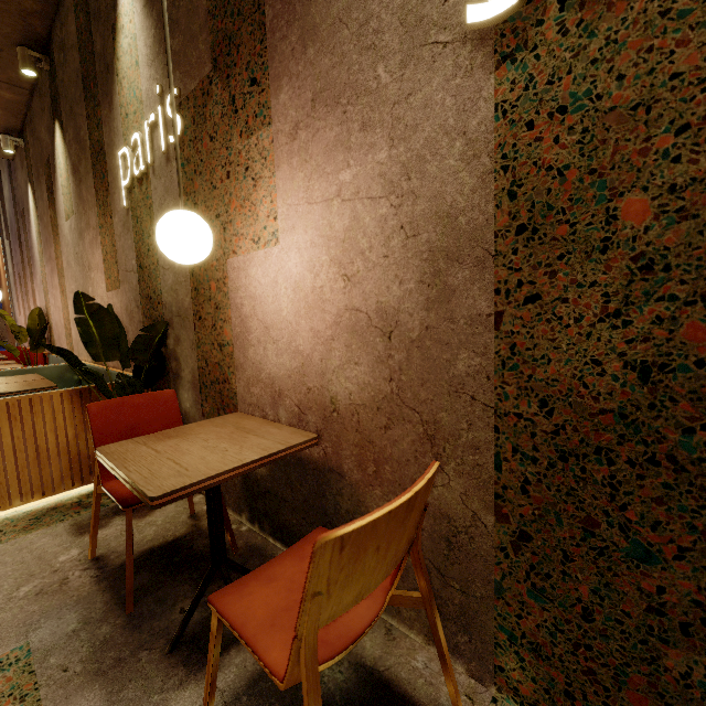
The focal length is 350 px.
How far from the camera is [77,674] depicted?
1.29 metres

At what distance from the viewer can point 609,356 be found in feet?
2.81

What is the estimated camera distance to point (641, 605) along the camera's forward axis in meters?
0.87

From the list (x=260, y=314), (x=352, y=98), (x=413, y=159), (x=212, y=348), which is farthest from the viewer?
(x=212, y=348)

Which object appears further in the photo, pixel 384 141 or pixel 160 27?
pixel 160 27

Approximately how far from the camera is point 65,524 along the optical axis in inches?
89.4

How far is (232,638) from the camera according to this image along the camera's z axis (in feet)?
4.62

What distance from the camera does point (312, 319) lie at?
157 cm

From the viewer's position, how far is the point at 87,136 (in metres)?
3.53

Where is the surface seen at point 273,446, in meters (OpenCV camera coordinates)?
(-0.31, 0.36, 1.36)

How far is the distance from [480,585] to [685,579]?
1.79 ft

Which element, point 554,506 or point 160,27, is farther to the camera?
point 160,27

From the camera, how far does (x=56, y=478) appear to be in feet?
8.51

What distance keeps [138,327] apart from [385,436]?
2742mm

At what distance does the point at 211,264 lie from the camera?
212 cm

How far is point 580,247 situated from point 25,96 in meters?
7.62

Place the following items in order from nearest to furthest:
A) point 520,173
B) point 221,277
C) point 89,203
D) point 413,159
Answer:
1. point 520,173
2. point 413,159
3. point 221,277
4. point 89,203

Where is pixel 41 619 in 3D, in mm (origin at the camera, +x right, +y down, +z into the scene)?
(-1358, 1161, 1538)

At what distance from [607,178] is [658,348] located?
0.41 meters

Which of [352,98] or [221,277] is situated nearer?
[352,98]

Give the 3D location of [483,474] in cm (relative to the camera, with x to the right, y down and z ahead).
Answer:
(41, 38, 111)

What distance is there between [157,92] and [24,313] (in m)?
9.07

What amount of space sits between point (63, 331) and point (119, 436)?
4.85m
